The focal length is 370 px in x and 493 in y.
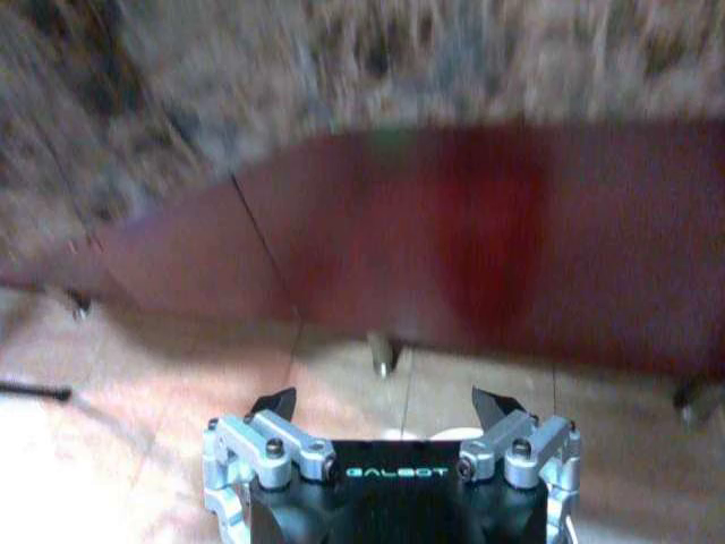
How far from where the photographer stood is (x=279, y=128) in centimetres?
35.1

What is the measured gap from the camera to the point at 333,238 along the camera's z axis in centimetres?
55.4

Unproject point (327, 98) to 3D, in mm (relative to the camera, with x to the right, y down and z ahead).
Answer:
(-36, -127, 345)

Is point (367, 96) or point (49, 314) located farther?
point (49, 314)

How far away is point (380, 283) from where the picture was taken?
1.968 ft

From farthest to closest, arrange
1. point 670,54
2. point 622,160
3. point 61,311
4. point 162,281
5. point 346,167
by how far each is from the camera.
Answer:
point 61,311, point 162,281, point 346,167, point 622,160, point 670,54

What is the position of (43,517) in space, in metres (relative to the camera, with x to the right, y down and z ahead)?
(-0.775, 0.430, 0.883)

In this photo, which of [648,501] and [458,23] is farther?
[648,501]

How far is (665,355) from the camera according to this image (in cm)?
54.6

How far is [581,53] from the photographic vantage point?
0.276 metres

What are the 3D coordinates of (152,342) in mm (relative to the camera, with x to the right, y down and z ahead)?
(-629, 141, 1080)

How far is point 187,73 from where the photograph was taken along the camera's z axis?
11.77 inches

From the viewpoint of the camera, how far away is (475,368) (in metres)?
0.839

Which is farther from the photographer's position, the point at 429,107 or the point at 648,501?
the point at 648,501

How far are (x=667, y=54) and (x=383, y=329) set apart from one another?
50.1cm

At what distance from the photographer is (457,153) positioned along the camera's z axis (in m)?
0.408

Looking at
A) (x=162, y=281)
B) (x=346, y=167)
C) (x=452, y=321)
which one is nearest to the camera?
(x=346, y=167)

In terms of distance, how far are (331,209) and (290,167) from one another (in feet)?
0.231

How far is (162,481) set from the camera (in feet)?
2.838

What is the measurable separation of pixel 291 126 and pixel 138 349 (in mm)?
977

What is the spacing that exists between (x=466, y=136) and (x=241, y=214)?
352mm

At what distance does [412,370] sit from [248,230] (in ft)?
1.520

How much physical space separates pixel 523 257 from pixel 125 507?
0.950m
